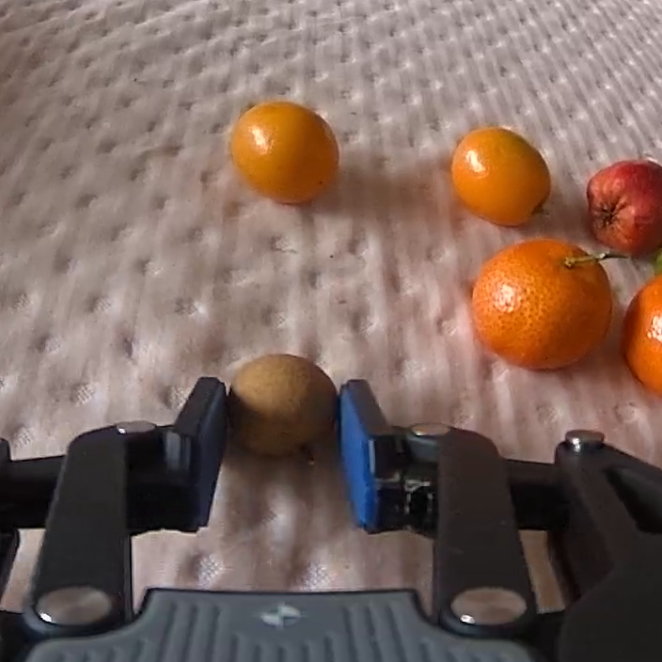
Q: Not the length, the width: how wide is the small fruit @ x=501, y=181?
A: It measures about 0.034 meters.
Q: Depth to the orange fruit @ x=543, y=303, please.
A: Approximately 0.175 meters.
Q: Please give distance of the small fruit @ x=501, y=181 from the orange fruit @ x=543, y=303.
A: Looks like 0.058 meters.
